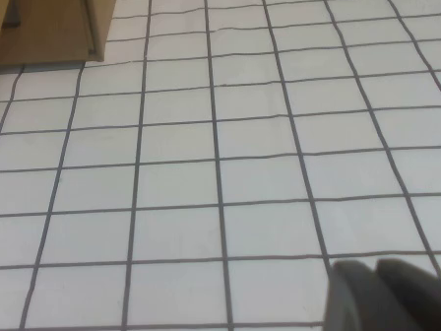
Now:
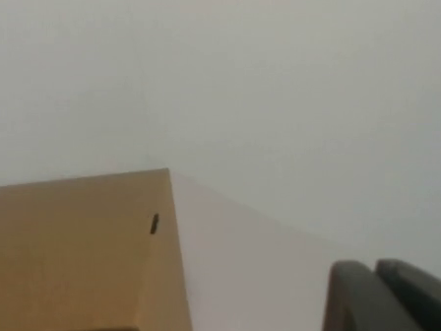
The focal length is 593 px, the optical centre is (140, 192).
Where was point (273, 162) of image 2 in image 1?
out of view
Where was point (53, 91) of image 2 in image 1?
out of view
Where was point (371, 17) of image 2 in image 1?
out of view
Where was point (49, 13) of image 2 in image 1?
out of view
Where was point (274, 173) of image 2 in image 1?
out of view
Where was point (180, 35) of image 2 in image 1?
out of view
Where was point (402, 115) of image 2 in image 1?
out of view
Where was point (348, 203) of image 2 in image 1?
out of view
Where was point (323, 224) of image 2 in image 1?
out of view
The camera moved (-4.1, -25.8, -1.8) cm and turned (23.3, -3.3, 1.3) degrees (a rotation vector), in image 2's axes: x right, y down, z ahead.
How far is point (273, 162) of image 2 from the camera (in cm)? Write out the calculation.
In image 1: out of view, so can't triangulate
Estimated depth ≈ 65.3 cm
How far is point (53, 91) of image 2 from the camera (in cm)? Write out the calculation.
In image 1: out of view, so can't triangulate
Estimated depth ≈ 65.4 cm
